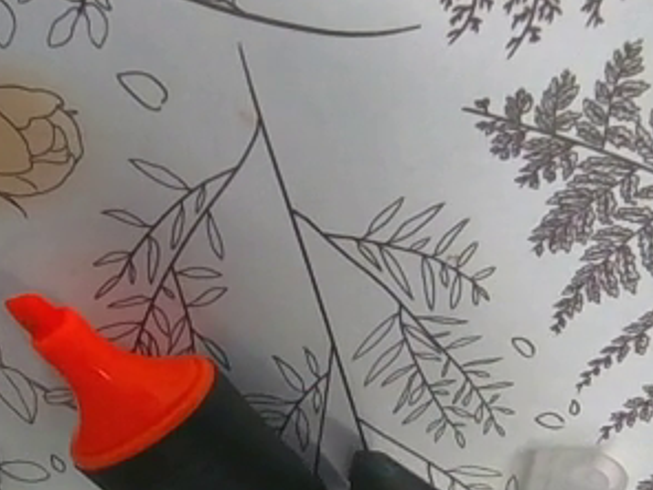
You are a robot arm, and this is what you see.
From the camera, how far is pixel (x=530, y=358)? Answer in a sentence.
The depth of pixel (x=530, y=358) is 5.7 in.
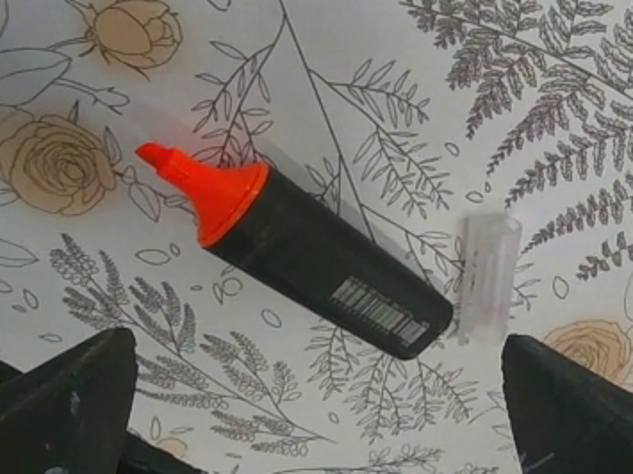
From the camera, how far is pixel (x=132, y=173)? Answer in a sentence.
The depth of pixel (x=132, y=173) is 7.0 in.
